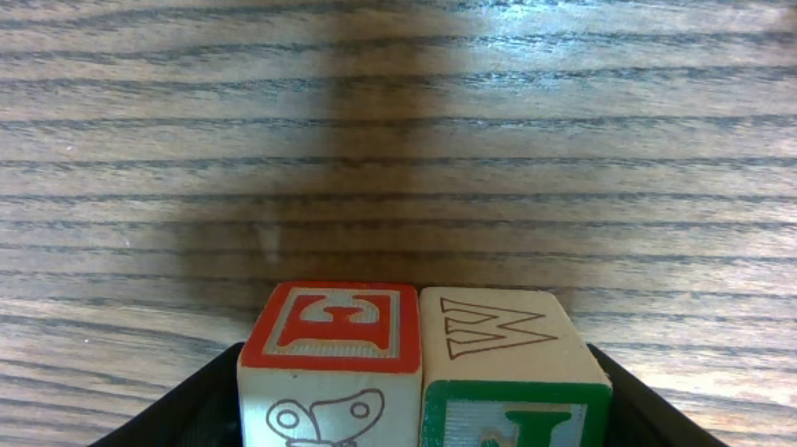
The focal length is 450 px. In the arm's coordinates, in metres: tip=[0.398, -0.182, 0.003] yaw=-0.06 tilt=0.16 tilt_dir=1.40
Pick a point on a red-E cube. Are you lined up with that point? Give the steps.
Red-E cube: at (332, 362)
Spot straight below the gripper: (398, 369)
Gap right in the image ≈ -0.011 m
Gap up in the image ≈ 0.014 m
Image right, in the arm's axes = (cos(yaw), sin(yaw)) = (cos(-0.06), sin(-0.06)) = (0.998, -0.060)
Image up, in the arm's axes = (-sin(yaw), cos(yaw)) = (0.060, 0.998)
Move = gap right * image right + gap up * image up = -0.011 * (0.998, -0.060) + 0.014 * (0.060, 0.998) = (-0.010, 0.015) m
Goal = tip + move = (0.398, -0.182) + (-0.010, 0.015) = (0.388, -0.167) m
Distance to move = sqrt((-0.010)^2 + 0.015^2) = 0.018 m
Lined up (within 0.02 m)? 0.018 < 0.02, so yes
